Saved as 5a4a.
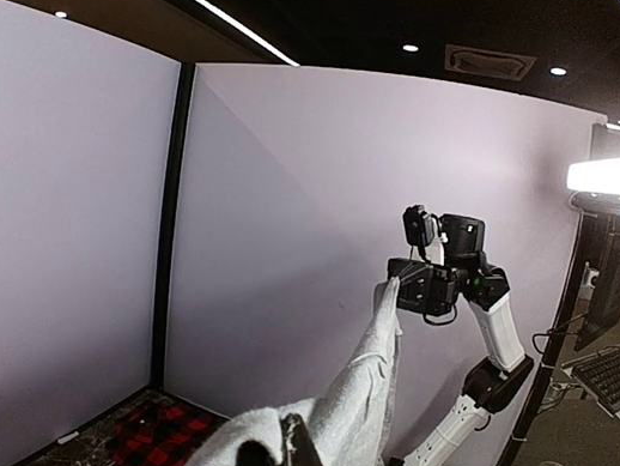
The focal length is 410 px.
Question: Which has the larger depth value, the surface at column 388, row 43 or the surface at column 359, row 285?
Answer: The surface at column 388, row 43 is the more distant one.

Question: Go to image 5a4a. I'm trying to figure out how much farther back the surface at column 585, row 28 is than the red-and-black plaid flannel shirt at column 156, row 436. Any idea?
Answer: Something like 1630 mm.

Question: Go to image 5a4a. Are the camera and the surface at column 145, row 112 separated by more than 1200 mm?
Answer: No.

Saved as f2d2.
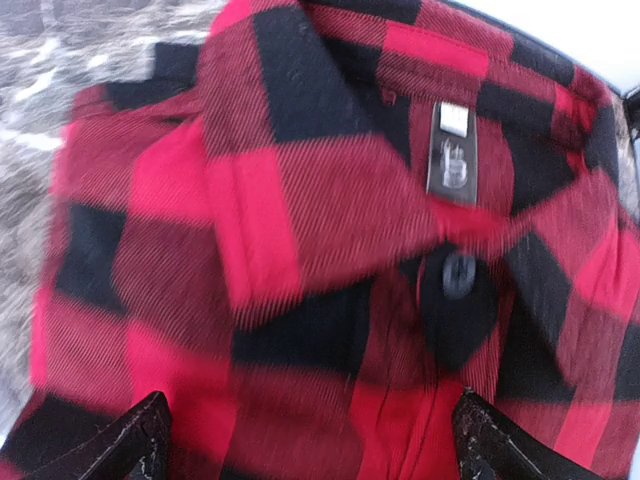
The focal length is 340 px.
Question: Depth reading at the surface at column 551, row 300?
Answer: 86 mm, roughly.

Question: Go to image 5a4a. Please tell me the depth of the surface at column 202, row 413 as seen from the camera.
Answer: Around 1053 mm.

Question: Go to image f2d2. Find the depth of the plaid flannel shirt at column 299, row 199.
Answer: Close to 83 mm.

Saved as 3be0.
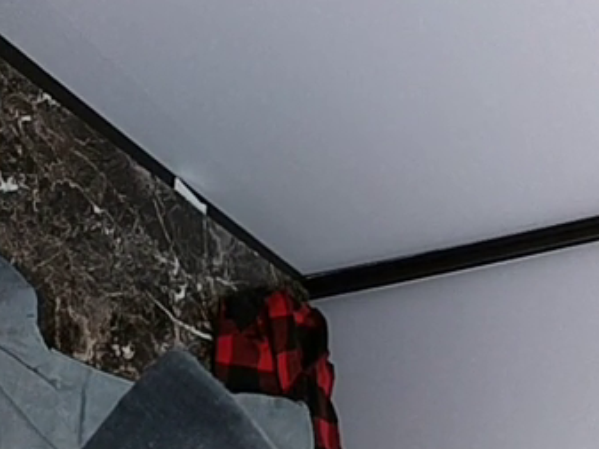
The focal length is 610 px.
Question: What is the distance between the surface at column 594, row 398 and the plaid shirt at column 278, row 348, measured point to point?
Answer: approx 479 mm

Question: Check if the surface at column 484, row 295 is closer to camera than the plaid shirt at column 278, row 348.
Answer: No.

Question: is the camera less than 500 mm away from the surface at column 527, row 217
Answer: No.

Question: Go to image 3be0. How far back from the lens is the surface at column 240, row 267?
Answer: 683 mm, roughly.

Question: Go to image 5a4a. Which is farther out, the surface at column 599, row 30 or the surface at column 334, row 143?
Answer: The surface at column 599, row 30 is farther.

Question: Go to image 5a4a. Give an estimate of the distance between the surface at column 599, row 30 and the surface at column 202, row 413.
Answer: Around 3608 mm, point to point.

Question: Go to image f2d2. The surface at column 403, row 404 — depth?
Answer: Depth: 87 mm.

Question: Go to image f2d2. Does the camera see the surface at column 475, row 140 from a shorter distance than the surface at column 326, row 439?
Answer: No.

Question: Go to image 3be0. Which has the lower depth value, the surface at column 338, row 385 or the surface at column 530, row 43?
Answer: The surface at column 530, row 43 is closest.

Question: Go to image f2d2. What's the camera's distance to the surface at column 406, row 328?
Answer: The camera is 90 mm from the surface at column 406, row 328.

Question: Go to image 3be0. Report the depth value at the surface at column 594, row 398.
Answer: Close to 771 mm.

